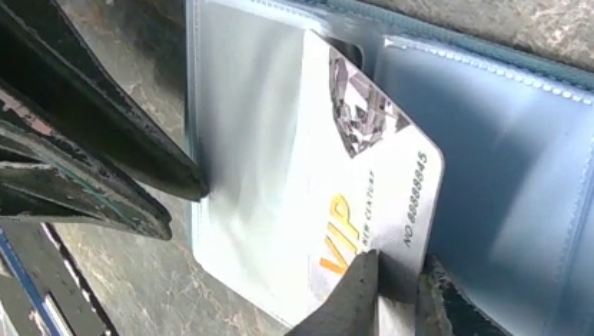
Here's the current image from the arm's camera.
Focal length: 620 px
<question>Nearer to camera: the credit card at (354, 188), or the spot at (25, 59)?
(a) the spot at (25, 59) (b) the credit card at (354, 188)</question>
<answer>(b) the credit card at (354, 188)</answer>
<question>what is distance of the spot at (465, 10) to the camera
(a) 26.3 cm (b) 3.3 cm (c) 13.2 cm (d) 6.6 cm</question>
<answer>(c) 13.2 cm</answer>
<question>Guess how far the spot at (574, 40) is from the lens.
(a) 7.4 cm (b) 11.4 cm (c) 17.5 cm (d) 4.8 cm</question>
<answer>(b) 11.4 cm</answer>
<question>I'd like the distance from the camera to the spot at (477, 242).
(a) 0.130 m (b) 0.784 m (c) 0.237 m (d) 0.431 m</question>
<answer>(a) 0.130 m</answer>
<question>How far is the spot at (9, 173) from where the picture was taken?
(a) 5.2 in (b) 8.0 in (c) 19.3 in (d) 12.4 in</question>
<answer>(b) 8.0 in</answer>
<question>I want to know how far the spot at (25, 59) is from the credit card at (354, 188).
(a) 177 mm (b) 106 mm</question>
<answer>(b) 106 mm</answer>
